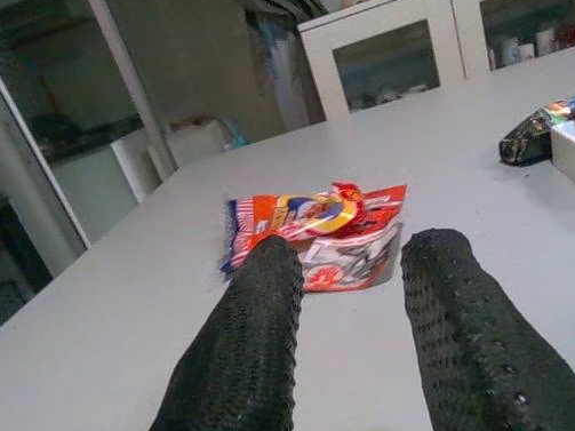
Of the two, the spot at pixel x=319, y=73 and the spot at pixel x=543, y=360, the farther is the spot at pixel x=319, y=73.
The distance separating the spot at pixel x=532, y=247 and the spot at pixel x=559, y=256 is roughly 1.9 cm.
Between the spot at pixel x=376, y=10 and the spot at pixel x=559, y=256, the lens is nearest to the spot at pixel x=559, y=256.
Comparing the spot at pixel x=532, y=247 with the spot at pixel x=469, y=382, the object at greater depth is the spot at pixel x=532, y=247.
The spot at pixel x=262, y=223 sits 40.6 cm from the camera.
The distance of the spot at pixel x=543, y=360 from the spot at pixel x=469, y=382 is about 1.0 cm.
